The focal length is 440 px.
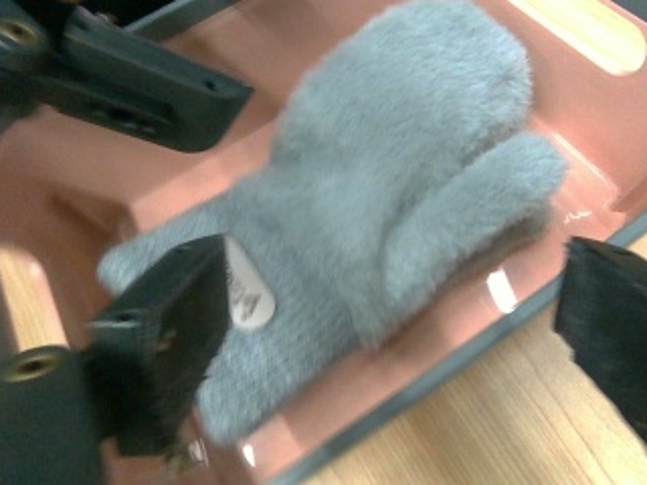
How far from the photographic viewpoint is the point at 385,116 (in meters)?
0.181

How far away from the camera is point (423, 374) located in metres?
0.115

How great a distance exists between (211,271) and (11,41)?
0.062m

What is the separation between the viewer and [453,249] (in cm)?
16.1

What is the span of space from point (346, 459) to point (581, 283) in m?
0.141

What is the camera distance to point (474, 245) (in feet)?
0.535

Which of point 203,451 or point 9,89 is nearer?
point 9,89

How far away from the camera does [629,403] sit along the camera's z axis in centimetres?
7.2

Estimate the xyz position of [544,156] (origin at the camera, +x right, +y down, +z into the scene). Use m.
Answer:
(0.085, -0.033, 0.163)

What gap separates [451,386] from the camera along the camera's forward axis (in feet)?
0.636

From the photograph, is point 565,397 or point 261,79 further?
point 261,79

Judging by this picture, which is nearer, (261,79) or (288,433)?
(288,433)

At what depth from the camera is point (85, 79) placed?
10.1cm

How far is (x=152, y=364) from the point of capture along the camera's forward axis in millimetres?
67

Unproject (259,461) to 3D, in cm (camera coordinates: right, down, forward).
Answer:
(-2.8, 9.6, 19.4)

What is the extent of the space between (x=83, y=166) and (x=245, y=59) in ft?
0.325

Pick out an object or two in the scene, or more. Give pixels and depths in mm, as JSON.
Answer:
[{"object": "mitten", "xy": [397, 190], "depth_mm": 175}]
